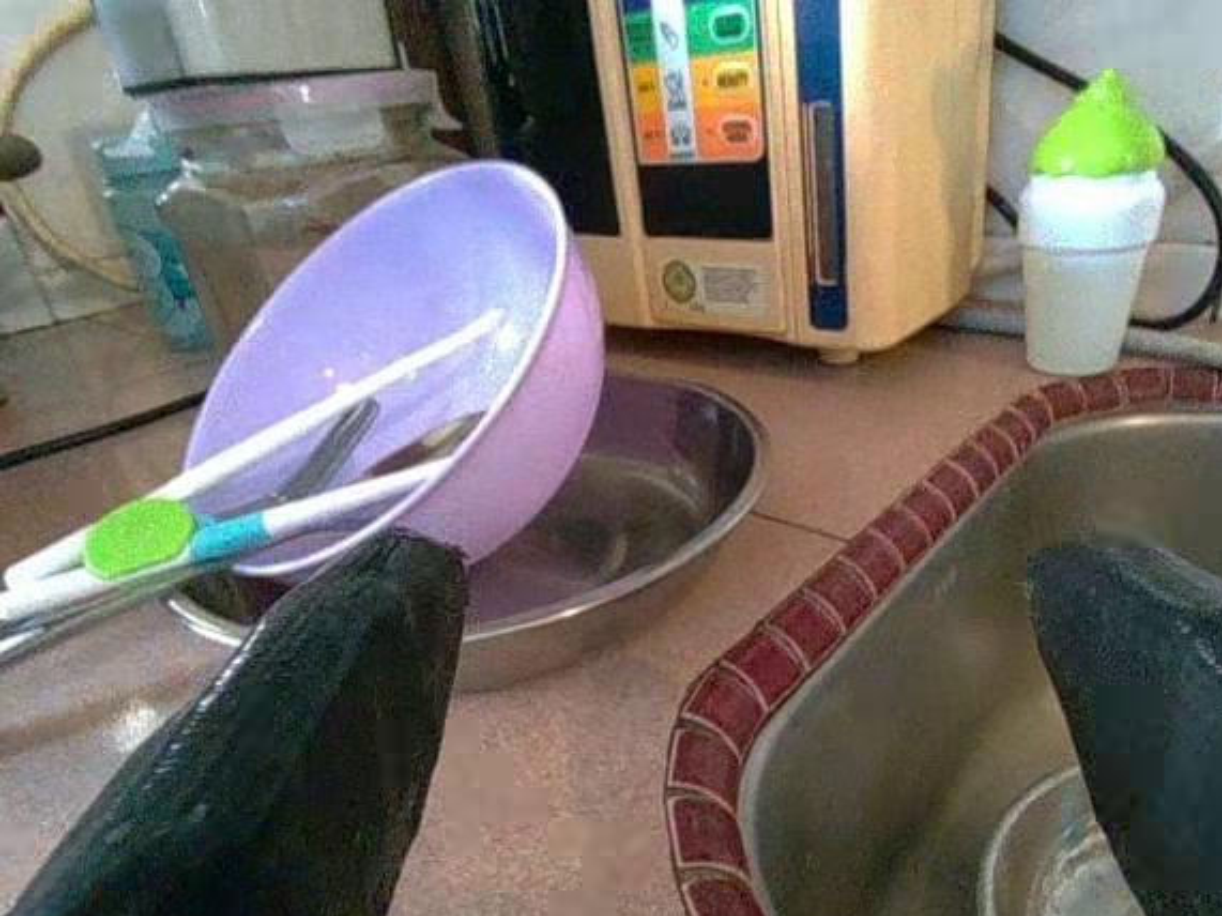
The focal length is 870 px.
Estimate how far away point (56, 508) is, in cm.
36.2
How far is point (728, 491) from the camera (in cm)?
26.5
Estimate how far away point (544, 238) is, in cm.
27.7
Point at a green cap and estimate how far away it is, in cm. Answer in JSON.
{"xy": [1098, 140], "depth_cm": 32.6}
